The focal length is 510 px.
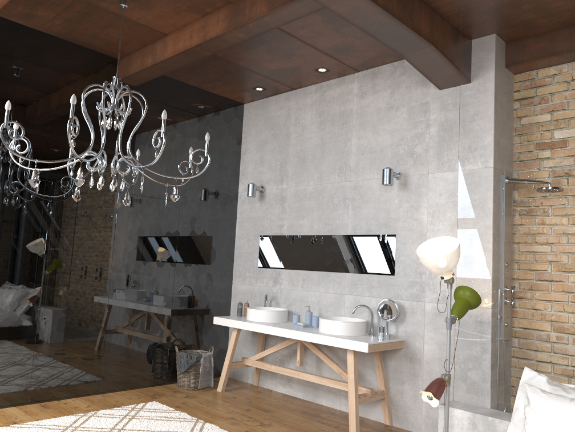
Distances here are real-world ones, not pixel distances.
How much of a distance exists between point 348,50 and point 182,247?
275 cm

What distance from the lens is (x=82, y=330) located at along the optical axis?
15.9ft

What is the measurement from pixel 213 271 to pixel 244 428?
218 centimetres

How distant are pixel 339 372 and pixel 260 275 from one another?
166cm

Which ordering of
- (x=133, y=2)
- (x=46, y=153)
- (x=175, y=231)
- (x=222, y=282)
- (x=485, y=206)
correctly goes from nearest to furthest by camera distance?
(x=485, y=206) < (x=133, y=2) < (x=46, y=153) < (x=175, y=231) < (x=222, y=282)

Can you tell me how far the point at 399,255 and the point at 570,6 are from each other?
233 centimetres

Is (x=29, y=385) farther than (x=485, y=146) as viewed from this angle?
Yes

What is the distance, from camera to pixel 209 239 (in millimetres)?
5958

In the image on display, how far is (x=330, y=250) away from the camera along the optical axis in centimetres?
517

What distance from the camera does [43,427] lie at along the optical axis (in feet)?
12.7

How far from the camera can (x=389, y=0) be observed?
11.2 feet

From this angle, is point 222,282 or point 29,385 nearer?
point 29,385

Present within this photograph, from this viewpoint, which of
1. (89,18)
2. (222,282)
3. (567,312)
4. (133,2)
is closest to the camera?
(567,312)

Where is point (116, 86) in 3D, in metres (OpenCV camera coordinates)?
(-1.30, -0.99, 3.86)

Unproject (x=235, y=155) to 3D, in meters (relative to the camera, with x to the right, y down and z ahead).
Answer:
(-0.64, -0.76, 6.30)

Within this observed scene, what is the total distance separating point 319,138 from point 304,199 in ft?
2.23

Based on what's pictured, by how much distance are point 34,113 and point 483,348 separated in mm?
4214

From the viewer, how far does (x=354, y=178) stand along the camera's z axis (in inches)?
200

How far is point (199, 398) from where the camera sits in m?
5.01

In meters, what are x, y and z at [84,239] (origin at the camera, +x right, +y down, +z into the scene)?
(-1.96, 0.22, 4.89)

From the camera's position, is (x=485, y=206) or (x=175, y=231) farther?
(x=175, y=231)

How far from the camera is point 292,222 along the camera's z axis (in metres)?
5.59

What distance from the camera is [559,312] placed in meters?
3.08
